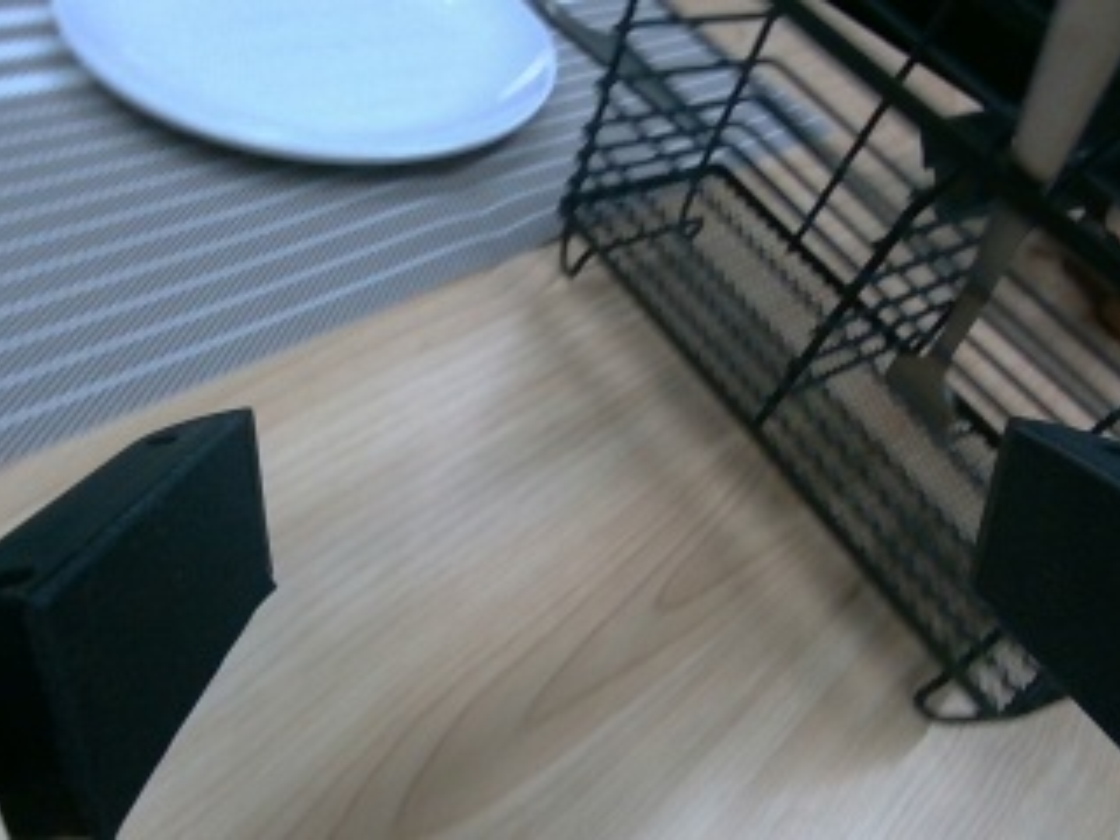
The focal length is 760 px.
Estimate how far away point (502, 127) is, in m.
0.30
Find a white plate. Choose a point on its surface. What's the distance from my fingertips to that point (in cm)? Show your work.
Where the fingertips would meet: pixel (614, 470), depth ≈ 11.4 cm
White plate: pixel (309, 78), depth ≈ 31.7 cm
Forward = object depth - fingertip depth = 31.7 - 11.4 = 20.3 cm
Right of the fingertips ≈ -11.0 cm
Down from the fingertips ≈ -15.1 cm
Total distance = √(forward² + right² + down²) = √(20.3² + (-11.0)² + (-15.1)²) = 27.6 cm
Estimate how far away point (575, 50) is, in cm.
39.1
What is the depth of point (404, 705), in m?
0.18
